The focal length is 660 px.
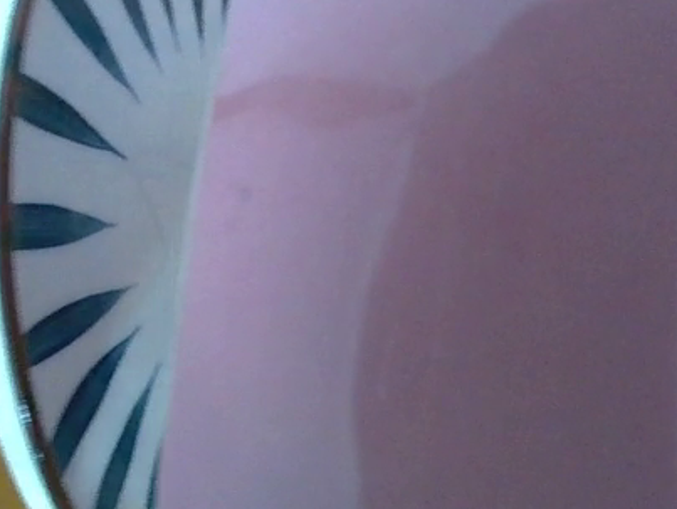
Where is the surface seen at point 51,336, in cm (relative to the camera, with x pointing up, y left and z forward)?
(-1.2, 4.4, 9.9)

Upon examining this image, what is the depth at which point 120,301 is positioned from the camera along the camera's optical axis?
119 millimetres

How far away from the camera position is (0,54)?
0.09 metres

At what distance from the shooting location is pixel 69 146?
4.17 inches

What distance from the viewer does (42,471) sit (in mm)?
98

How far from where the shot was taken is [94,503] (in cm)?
10.8

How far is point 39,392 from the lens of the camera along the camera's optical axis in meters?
0.10

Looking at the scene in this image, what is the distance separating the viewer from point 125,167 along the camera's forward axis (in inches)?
4.82

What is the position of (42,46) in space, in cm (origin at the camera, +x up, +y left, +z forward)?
(3.3, 4.6, 10.0)

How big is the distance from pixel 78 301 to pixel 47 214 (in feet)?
0.05

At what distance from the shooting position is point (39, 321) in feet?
0.32

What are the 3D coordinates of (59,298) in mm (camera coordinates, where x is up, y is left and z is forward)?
(-7, 43, 102)

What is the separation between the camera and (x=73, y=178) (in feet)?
0.35
